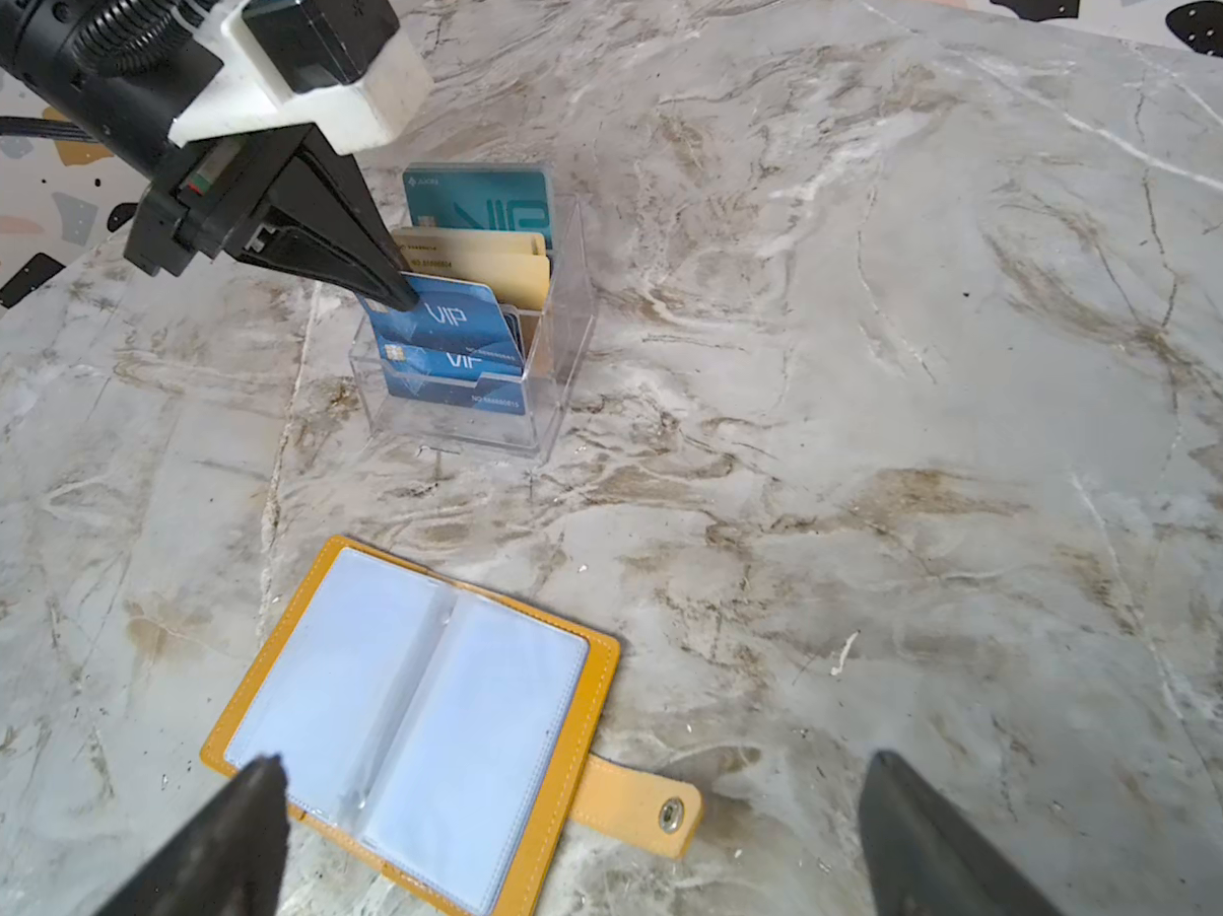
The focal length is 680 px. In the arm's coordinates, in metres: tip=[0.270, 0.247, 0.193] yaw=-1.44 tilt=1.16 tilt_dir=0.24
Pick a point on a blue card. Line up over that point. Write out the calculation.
Blue card: pixel (448, 321)
Where the gripper would land: (693, 905)
Error right in the picture: about -0.089 m
Error up in the picture: about 0.219 m
Picture right, in the arm's axes = (cos(yaw), sin(yaw)) = (cos(-1.44), sin(-1.44)) = (0.130, -0.991)
Picture up, in the arm's axes = (-sin(yaw), cos(yaw)) = (0.991, 0.130)
Move = error right * picture right + error up * picture up = -0.089 * (0.130, -0.991) + 0.219 * (0.991, 0.130) = (0.205, 0.117) m
New position = tip + move = (0.270, 0.247) + (0.205, 0.117) = (0.475, 0.364) m
Distance to move = sqrt(0.205^2 + 0.117^2) = 0.236 m
Lined up before moving (within 0.02 m)? 0.236 >= 0.02, so no
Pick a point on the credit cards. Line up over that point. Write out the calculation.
Credit cards: pixel (495, 265)
Where the gripper would land: (693, 905)
Error right in the picture: about -0.064 m
Error up in the picture: about 0.243 m
Picture right, in the arm's axes = (cos(yaw), sin(yaw)) = (cos(-1.44), sin(-1.44)) = (0.130, -0.991)
Picture up, in the arm's axes = (-sin(yaw), cos(yaw)) = (0.991, 0.130)
Move = error right * picture right + error up * picture up = -0.064 * (0.130, -0.991) + 0.243 * (0.991, 0.130) = (0.232, 0.095) m
New position = tip + move = (0.270, 0.247) + (0.232, 0.095) = (0.502, 0.342) m
Distance to move = sqrt(0.232^2 + 0.095^2) = 0.251 m
Lined up before moving (within 0.02 m)? 0.251 >= 0.02, so no
